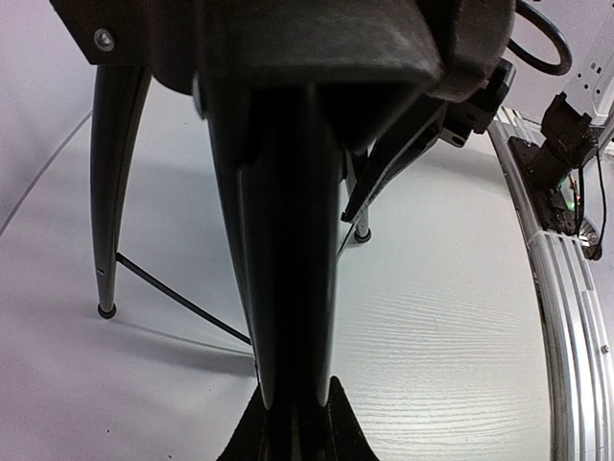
> Order the spot at (463, 132) and the spot at (475, 332) by distance to the camera: which is closest?
the spot at (463, 132)
> Find the depth of the spot at (159, 349).
around 26.7 cm
> Find the difference in distance from the camera, the spot at (155, 162) versus the spot at (179, 315).
around 11.6 cm
> How far does the spot at (86, 219) lie from the point of view of this shot?
around 34.5 cm
